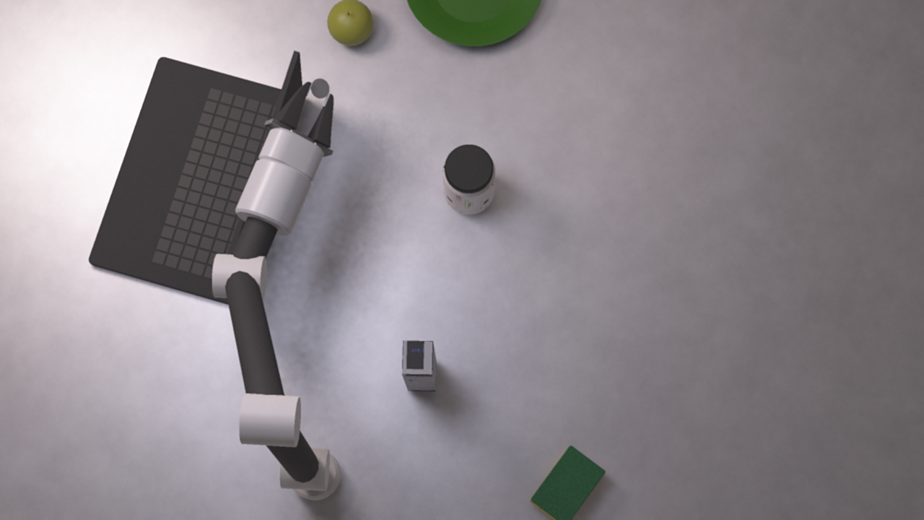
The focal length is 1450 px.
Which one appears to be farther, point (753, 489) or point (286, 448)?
point (753, 489)

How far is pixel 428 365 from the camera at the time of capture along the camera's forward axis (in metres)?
1.823

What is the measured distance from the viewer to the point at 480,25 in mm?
2098

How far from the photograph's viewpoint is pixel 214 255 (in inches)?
79.75

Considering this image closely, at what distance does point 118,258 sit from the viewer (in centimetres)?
202.7

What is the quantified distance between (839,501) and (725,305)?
12.00 inches

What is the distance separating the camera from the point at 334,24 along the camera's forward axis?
2.051m

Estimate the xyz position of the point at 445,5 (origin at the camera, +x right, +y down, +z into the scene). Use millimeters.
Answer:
(-24, -369, 2108)

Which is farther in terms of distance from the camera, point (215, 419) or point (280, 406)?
point (215, 419)

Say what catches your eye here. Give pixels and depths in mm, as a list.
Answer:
- laptop (187, 174): 2050 mm
- sponge (567, 485): 1934 mm

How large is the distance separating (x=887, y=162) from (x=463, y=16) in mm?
638

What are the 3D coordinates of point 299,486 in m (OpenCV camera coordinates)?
(-0.204, 0.285, 1.833)

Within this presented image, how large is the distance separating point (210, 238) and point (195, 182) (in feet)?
0.278

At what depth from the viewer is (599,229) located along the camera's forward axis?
204.3cm

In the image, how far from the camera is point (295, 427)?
1503mm

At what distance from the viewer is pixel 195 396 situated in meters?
1.999

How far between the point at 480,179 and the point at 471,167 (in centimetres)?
2.0
